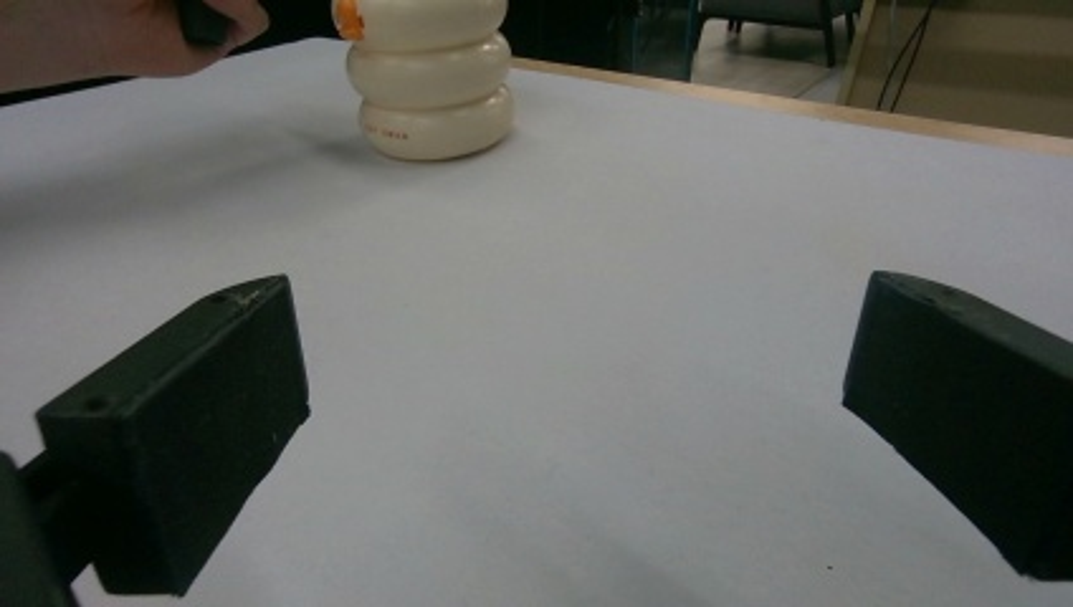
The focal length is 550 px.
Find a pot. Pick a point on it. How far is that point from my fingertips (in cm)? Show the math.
Where the fingertips would meet: at (578, 345), depth ≈ 11.2 cm
Pot: at (434, 77), depth ≈ 31.2 cm
Ahead = object depth - fingertip depth = 31.2 - 11.2 = 20.0 cm
Right of the fingertips ≈ -6.6 cm
Down from the fingertips ≈ -13.8 cm
Straight-line distance = √(ahead² + right² + down²) = √(20.0² + (-6.6)² + (-13.8)²) = 25.2 cm
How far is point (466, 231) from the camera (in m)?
0.276
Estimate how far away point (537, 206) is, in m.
0.293
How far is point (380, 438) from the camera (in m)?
0.173
